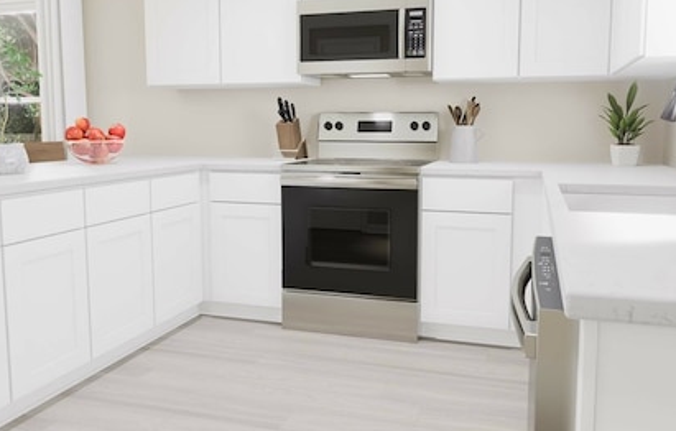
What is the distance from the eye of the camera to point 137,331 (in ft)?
9.42

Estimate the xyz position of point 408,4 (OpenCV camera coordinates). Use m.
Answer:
(0.36, -1.09, 3.03)

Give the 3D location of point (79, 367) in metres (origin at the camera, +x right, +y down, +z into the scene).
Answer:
(-1.07, 0.63, 2.54)

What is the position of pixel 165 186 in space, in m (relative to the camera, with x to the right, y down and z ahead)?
(-0.87, -0.15, 3.03)

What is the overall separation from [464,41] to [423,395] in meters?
1.76

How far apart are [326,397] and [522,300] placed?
4.73 ft

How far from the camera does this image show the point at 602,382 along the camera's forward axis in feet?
2.33

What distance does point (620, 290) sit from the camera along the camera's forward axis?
0.70 meters

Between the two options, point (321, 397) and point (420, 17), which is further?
point (420, 17)

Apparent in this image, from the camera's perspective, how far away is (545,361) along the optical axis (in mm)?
953

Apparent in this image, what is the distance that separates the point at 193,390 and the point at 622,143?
7.69 ft

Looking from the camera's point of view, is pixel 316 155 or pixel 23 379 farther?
pixel 316 155

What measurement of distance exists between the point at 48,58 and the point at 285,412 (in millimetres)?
3079

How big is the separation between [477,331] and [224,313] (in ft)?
4.66

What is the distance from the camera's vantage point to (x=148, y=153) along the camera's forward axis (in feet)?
13.6

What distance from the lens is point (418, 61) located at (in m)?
3.07

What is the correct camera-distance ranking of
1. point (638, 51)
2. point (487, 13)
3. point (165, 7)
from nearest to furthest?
point (638, 51) < point (487, 13) < point (165, 7)

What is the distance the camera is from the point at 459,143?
3243 millimetres

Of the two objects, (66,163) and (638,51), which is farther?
(66,163)

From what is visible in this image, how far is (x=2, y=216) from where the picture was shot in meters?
2.08

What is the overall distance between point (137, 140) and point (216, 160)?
99cm

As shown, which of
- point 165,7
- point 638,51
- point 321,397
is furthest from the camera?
point 165,7

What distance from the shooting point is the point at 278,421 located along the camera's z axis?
2.26m
